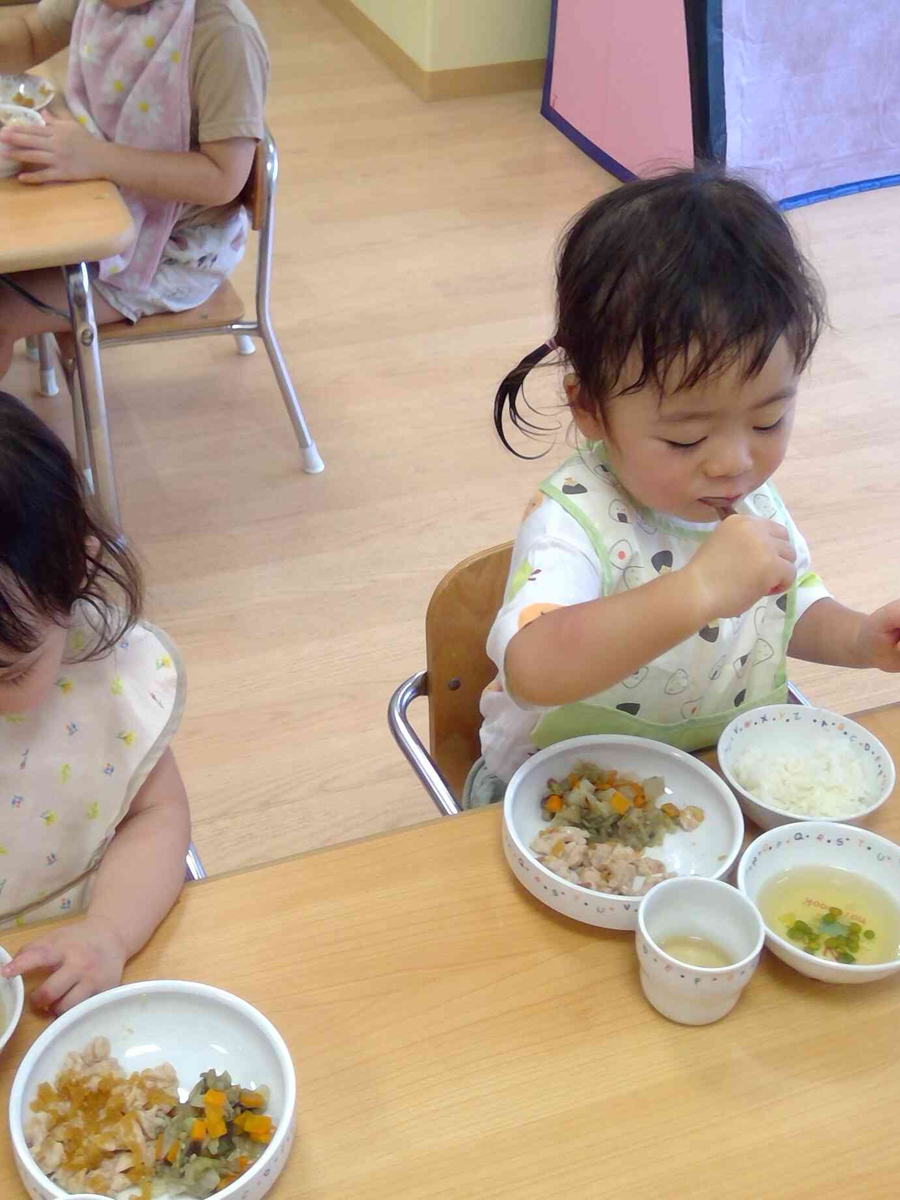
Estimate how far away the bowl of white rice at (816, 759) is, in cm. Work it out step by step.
Edges: (717, 767), (895, 767)
Physical span ≈ 14.2 cm
Apparent span = 895 - 717 = 178 px
Focal length ≈ 1420 px
Distance from the camera = focal length * physical span / apparent span = 1420 * 14.2 / 178 = 113.3 cm
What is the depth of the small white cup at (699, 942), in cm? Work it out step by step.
Edges: (699, 877), (699, 1026)
Physical span ≈ 9.9 cm
Apparent span = 1026 - 877 = 149 px
Distance from the camera = focal length * physical span / apparent span = 1420 * 9.9 / 149 = 94.3 cm
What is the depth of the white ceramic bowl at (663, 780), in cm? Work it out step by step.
Edges: (502, 832), (745, 832)
Physical span ≈ 18.5 cm
Apparent span = 745 - 502 = 243 px
Distance from the camera = focal length * physical span / apparent span = 1420 * 18.5 / 243 = 108.1 cm
